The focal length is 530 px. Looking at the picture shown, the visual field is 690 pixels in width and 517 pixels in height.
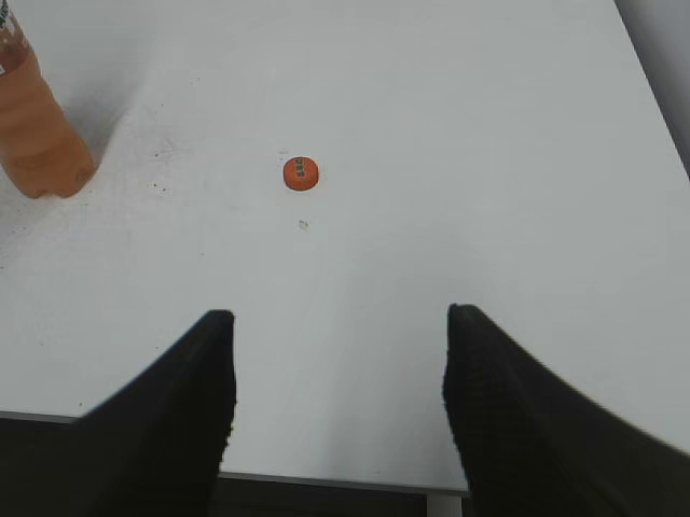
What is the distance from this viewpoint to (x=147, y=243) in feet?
1.335

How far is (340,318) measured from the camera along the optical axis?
369mm

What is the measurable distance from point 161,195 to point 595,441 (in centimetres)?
41.6

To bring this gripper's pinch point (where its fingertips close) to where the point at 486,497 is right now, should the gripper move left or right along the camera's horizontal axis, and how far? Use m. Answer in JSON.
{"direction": "right", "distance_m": 0.026}

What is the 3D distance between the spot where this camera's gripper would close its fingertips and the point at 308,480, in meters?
0.222

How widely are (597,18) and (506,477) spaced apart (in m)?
0.633

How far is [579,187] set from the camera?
442 mm

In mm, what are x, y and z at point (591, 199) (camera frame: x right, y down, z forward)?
(199, -32, 434)

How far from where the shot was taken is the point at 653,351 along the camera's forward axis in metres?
0.355

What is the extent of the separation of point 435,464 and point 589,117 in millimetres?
350

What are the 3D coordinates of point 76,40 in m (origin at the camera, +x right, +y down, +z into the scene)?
(-0.289, -0.211, 0.567)

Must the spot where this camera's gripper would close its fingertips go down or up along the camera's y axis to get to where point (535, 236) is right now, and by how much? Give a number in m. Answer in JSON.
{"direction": "up", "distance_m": 0.027}

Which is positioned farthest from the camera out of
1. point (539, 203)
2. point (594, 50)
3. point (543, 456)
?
point (594, 50)

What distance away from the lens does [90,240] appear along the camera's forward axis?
40.9cm

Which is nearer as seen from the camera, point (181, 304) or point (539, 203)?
point (181, 304)

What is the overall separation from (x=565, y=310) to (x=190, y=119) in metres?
0.361

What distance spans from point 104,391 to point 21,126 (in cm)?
19.6

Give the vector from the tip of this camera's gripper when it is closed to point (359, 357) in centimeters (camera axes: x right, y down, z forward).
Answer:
(0.9, 5.3, 23.1)

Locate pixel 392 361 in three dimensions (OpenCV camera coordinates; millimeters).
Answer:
(30, 81, 351)

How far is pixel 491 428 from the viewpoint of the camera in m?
0.091

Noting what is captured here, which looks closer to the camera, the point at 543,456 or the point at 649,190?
the point at 543,456

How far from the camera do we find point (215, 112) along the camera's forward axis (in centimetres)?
49.9

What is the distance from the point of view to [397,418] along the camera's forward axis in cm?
32.8

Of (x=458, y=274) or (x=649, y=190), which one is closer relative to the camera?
(x=458, y=274)

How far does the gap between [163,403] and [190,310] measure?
12.00 inches

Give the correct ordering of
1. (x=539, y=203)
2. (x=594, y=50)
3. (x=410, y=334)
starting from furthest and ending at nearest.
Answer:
1. (x=594, y=50)
2. (x=539, y=203)
3. (x=410, y=334)

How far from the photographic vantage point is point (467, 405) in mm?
104
